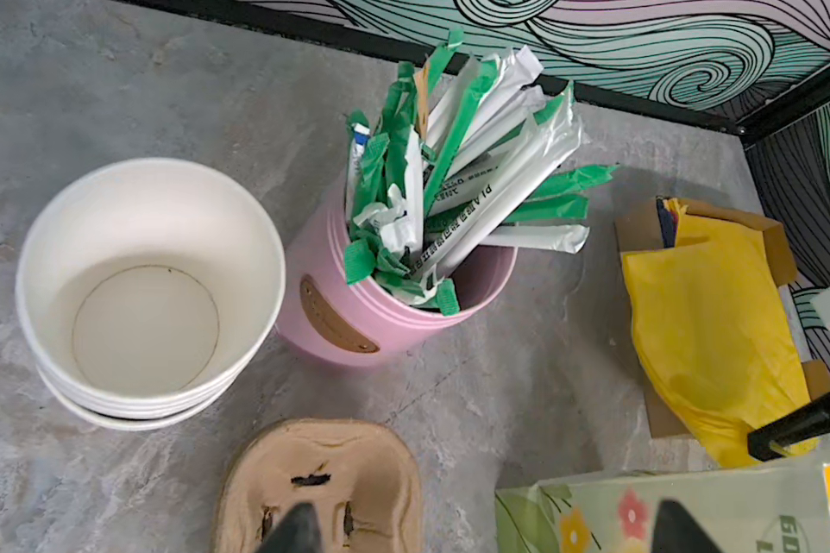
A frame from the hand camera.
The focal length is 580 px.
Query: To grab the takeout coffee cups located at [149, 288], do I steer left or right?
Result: Left
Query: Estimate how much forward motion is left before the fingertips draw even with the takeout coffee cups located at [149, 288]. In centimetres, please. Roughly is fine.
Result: Roughly 18 centimetres
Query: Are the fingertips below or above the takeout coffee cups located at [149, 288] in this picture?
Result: Below
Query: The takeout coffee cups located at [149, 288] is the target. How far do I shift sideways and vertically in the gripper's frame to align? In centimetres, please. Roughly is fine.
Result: 16 centimetres to the left, then 8 centimetres down
